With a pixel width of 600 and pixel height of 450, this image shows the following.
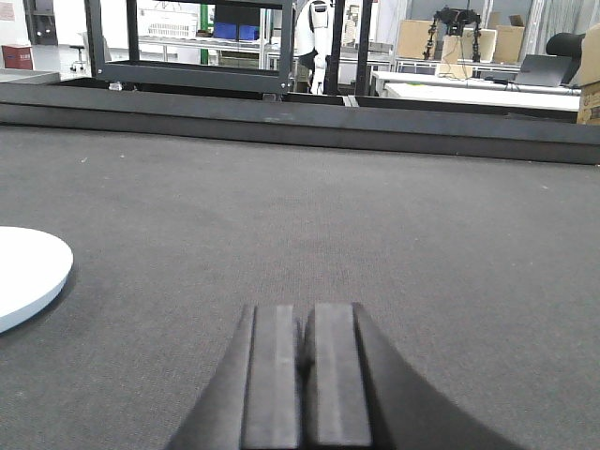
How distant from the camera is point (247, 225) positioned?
1.851 feet

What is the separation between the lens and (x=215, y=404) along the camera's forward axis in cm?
8.0

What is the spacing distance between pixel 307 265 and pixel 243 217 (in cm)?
14.2

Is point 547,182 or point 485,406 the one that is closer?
point 485,406

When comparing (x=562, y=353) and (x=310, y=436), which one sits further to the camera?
(x=562, y=353)

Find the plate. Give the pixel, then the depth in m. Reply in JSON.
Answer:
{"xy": [23, 272], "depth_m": 0.402}

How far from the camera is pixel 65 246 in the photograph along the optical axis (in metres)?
0.441

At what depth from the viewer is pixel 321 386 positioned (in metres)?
0.085

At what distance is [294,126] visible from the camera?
3.053ft

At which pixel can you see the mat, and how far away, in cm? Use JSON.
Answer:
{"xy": [394, 244], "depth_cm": 54.2}

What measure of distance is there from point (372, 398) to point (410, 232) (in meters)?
0.510

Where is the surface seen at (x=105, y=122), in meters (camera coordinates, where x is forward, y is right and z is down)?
(0.929, -0.387, -0.174)

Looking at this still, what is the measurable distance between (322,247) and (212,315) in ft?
0.568

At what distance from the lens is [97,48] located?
1.565 meters

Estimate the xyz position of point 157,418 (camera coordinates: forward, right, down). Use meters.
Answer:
(0.282, -0.085, 0.126)

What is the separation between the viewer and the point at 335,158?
86.6cm

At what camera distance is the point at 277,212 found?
0.609 metres

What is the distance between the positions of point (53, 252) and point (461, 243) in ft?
1.442

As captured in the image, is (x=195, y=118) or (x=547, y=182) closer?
(x=547, y=182)
